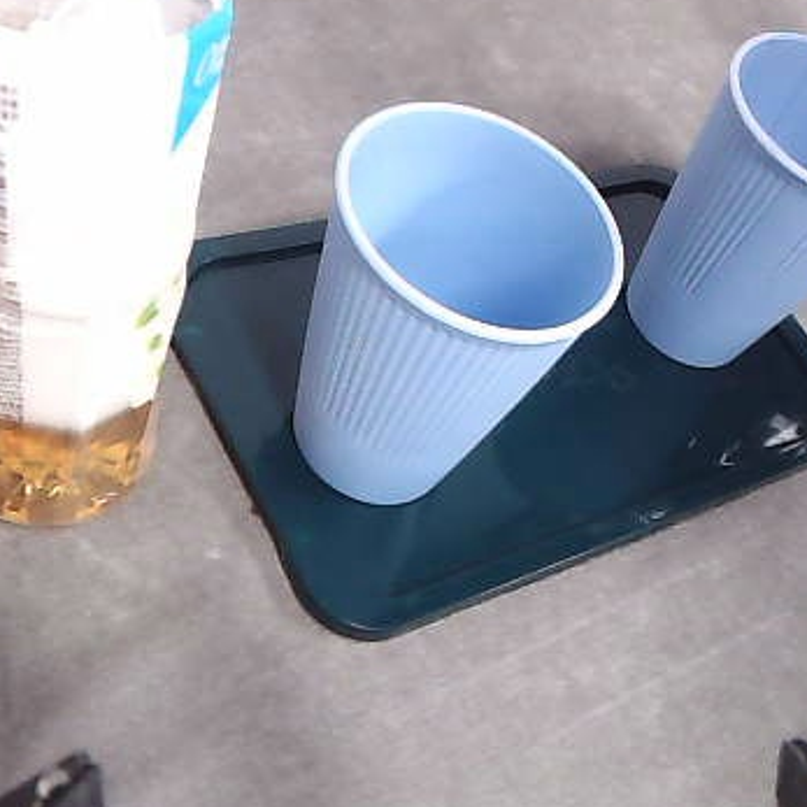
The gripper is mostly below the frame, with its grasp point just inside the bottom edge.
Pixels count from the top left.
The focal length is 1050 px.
| gripper line to the bottle @ [56, 82], vertical (wrist cam) | Up by 7.9 cm |
| range to the tray @ [629, 440] from gripper tips | 31.3 cm |
| camera range to the bottle @ [56, 82] | 18.9 cm |
| the bottle @ [56, 82] left-right relation to gripper | Left |
